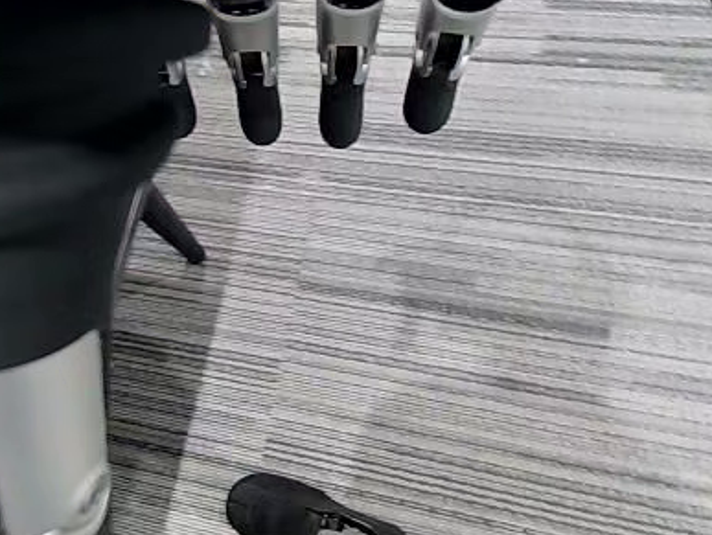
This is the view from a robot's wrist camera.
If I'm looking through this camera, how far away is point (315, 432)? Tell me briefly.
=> Looks like 61.4 cm.
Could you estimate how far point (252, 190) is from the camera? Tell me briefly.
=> Around 71.2 cm.
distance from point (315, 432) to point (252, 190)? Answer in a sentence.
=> I'd say 30.1 cm.
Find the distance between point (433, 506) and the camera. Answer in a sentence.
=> The camera is 58.7 cm from point (433, 506).
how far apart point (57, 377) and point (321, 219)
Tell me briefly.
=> Roughly 62.5 cm.
